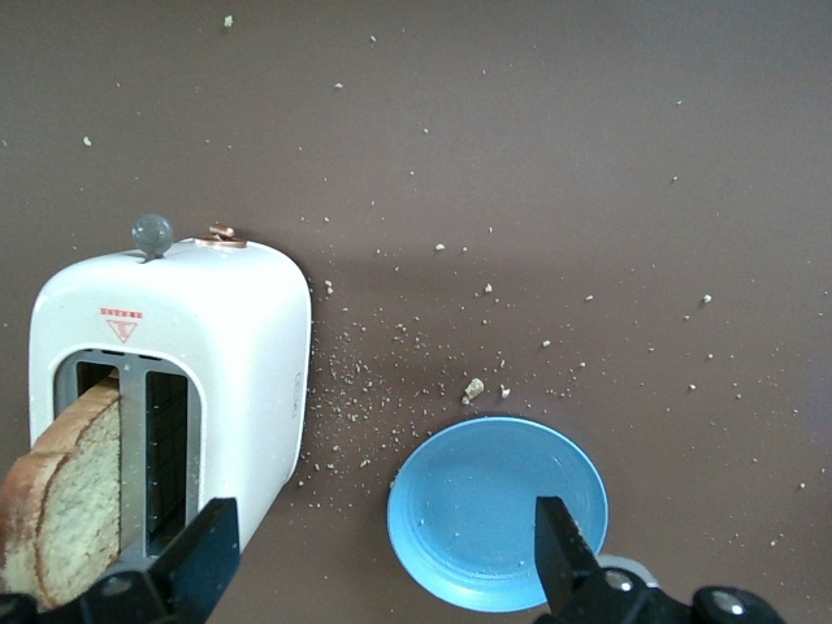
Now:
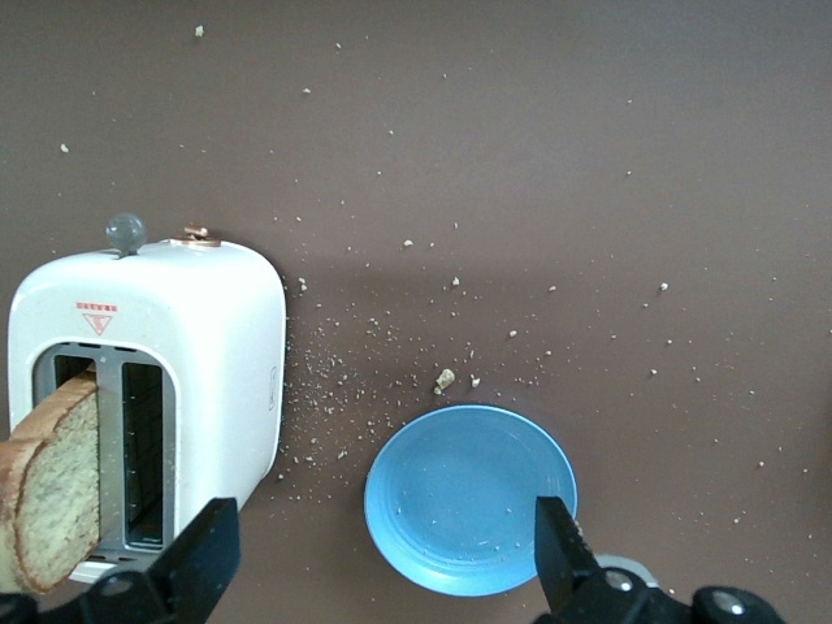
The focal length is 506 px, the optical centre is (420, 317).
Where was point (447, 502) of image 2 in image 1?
[472, 514]
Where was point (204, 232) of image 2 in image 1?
[230, 232]
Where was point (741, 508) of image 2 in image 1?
[779, 531]
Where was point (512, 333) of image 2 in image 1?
[546, 343]
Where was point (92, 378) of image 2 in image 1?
[115, 386]
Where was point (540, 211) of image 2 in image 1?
[579, 216]
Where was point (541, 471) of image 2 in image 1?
[570, 486]
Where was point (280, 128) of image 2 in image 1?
[309, 124]
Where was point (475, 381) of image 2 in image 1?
[505, 392]
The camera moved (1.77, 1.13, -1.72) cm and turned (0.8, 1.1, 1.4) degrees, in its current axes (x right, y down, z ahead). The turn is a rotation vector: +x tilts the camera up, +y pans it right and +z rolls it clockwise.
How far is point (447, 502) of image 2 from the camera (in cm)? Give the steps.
Match in image 1: (472, 514)
Lens distortion: small
Corrected for the turn = (472, 514) rotated by (-0.8, -1.1, -1.4) degrees = (467, 521)
Parallax in x = 467 − 447 = 20 px
Pixels from centre = 467 − 420 = 47 px
Depth = (focal length × move right − pixels from centre × move ahead) / parallax = (506 × 1.77 − 47 × (-1.72)) / 20 = (895.62 − (-80.84)) / 20 = 976.46 / 20 = 48.8 cm
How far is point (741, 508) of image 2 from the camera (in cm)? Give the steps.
Match in image 1: (779, 531)
Lens distortion: small
Corrected for the turn = (779, 531) rotated by (-0.8, -1.1, -1.4) degrees = (772, 528)
Parallax in x = 772 − 741 = 31 px
Pixels from centre = 772 − 420 = 352 px
Depth = (focal length × move right − pixels from centre × move ahead) / parallax = (506 × 1.77 − 352 × (-1.72)) / 31 = (895.62 − (-605.44)) / 31 = 1501.06 / 31 = 48.4 cm
